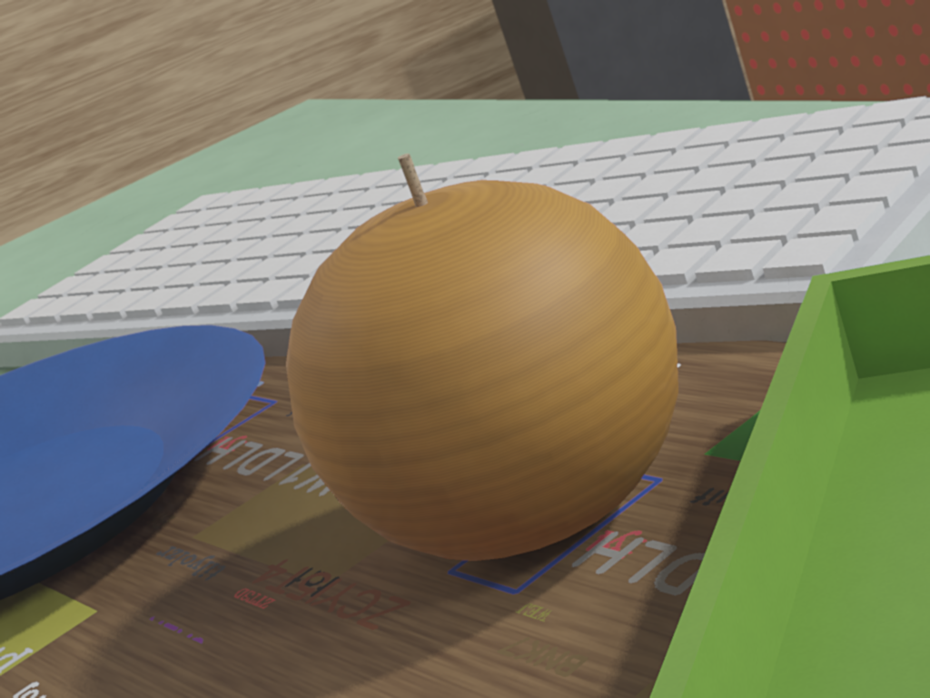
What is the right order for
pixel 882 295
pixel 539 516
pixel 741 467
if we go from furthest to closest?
1. pixel 882 295
2. pixel 539 516
3. pixel 741 467

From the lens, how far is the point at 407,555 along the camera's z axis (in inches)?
13.44

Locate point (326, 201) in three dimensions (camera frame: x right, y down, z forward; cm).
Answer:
(-5.1, -5.4, 58.7)

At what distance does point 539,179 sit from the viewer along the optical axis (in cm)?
51.6

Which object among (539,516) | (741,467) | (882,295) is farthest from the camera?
(882,295)

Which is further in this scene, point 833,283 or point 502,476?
point 833,283

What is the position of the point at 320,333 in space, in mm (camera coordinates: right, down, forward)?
(-27, -3, 300)

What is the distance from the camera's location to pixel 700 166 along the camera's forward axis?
1.551 feet

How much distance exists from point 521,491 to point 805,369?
5.9 centimetres

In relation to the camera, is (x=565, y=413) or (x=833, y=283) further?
(x=833, y=283)

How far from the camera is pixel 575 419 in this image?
28.9cm

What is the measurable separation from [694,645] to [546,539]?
0.265ft

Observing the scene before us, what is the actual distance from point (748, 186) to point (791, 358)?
0.485 feet

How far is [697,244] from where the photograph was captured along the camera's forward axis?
0.414 meters

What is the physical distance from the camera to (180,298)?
21.01 inches

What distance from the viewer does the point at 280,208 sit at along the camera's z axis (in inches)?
23.72

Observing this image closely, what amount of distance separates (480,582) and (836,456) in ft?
0.243

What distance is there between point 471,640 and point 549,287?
0.224 feet

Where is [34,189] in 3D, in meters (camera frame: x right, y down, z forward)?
(-0.808, -0.300, 3.014)

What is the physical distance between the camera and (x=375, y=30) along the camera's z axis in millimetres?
3161

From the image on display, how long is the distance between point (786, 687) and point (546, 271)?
0.086m

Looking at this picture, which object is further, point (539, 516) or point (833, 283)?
point (833, 283)

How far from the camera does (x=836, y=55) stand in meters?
0.983
